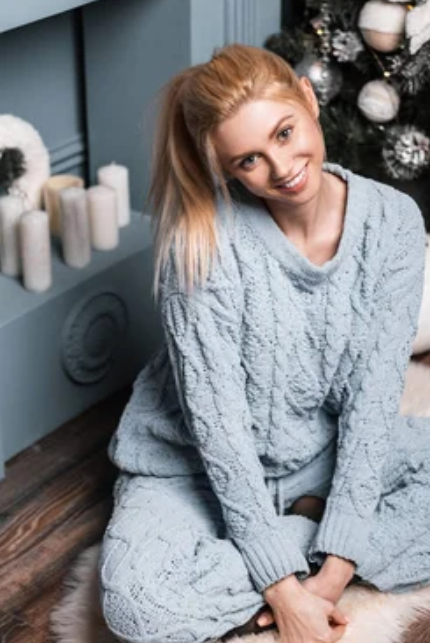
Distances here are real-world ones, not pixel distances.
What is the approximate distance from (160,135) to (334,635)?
29.3 inches

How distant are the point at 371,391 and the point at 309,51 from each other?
0.89 meters

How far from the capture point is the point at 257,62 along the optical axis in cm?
183

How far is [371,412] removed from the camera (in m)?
2.02

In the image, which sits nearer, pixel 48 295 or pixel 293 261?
pixel 293 261

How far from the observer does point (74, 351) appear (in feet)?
8.26

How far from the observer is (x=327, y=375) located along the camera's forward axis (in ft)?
6.69

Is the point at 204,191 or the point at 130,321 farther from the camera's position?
the point at 130,321

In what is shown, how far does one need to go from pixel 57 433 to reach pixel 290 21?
1.00 m

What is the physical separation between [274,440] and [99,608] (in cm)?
36

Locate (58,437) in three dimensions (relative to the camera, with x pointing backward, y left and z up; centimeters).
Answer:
(-253, 28, -21)

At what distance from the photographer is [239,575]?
6.38 feet

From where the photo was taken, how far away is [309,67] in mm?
2652

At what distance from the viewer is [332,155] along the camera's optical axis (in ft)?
8.81

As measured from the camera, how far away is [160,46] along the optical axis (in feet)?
8.29

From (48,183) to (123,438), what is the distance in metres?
0.69

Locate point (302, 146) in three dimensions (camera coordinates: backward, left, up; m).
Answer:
(-1.83, -0.12, 0.23)

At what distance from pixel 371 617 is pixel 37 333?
786 millimetres

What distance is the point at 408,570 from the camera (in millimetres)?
2059

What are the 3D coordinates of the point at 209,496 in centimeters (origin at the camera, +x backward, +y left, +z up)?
(-210, 1, -27)

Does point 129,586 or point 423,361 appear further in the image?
point 423,361
